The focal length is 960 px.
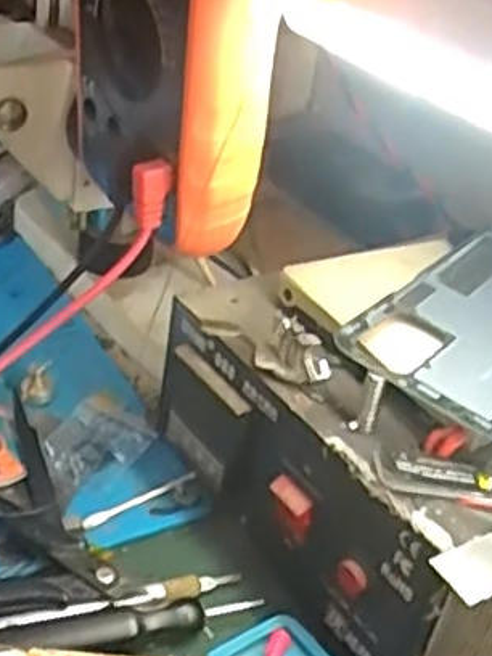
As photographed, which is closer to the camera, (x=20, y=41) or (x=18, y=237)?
(x=20, y=41)

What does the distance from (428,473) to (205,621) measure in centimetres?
10.8

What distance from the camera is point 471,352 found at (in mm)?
367

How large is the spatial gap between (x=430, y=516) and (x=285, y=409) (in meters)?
0.07

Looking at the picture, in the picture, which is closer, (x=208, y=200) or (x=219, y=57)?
(x=219, y=57)

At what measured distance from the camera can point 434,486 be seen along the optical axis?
33.4 centimetres

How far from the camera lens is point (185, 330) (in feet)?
1.36

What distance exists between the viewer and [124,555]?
16.05 inches

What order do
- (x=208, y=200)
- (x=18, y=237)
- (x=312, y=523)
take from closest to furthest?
(x=208, y=200)
(x=312, y=523)
(x=18, y=237)

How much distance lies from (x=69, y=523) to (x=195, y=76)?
0.671ft

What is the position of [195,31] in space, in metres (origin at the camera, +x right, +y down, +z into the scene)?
(-0.016, -0.092, 0.292)

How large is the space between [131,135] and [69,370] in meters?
0.18

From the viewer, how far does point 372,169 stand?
0.65 meters

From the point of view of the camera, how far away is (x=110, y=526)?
41.4cm

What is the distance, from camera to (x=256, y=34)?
11.89 inches

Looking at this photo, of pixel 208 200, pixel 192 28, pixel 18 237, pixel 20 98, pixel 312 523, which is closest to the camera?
pixel 192 28

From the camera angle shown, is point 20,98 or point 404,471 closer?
point 404,471

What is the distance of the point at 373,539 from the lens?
0.34 metres

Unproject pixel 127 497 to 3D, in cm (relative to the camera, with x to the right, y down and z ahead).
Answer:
(-5.3, 7.5, 43.1)

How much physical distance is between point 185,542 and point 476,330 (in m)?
0.15

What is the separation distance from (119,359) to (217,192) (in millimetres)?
206

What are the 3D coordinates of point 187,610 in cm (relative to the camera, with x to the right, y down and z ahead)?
(-2.3, 10.7, 37.4)

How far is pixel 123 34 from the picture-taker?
1.104 feet
